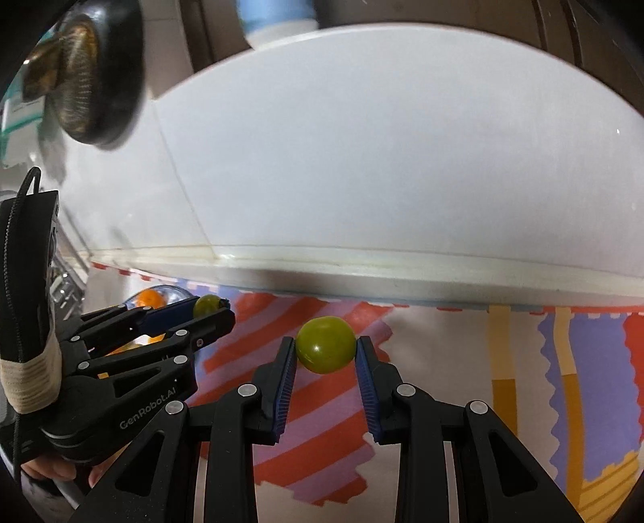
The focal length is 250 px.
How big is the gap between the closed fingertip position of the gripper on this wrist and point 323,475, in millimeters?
113

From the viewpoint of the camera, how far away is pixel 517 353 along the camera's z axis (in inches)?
6.92

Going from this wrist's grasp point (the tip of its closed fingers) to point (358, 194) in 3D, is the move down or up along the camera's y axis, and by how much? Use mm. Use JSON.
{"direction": "up", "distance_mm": 101}

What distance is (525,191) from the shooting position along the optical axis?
0.452ft

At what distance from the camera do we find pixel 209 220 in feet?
0.82

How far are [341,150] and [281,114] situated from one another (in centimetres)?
5.4

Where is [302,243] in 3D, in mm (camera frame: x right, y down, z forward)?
(-23, -32, 241)

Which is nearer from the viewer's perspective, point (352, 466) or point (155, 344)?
point (155, 344)

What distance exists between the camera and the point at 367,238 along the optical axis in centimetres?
21.6

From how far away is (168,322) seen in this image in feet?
0.49

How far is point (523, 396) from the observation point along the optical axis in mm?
146

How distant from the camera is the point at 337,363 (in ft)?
0.38

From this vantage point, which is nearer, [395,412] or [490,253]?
[395,412]

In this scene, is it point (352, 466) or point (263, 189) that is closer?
point (352, 466)

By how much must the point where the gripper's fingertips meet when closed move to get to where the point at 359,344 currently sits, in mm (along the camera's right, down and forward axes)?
(15, -5, -16)

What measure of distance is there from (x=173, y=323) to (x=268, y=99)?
0.18 meters

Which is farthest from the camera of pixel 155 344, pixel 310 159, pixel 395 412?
pixel 310 159

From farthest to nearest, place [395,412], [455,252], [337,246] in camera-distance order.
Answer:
[337,246]
[455,252]
[395,412]

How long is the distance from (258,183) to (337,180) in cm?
7.1

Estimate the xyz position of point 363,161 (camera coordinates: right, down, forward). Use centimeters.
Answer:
(2.8, -8.5, 16.7)

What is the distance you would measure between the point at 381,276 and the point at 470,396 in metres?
0.14

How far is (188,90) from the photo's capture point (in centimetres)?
14.3

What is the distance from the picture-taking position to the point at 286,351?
10.7 cm

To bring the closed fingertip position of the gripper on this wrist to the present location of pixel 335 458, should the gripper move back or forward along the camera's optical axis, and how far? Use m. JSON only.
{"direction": "forward", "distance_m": 0.023}

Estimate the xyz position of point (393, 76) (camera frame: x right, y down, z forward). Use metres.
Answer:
(0.044, -0.128, 0.116)

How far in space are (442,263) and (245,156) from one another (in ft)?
0.65

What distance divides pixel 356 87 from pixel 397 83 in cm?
2.8
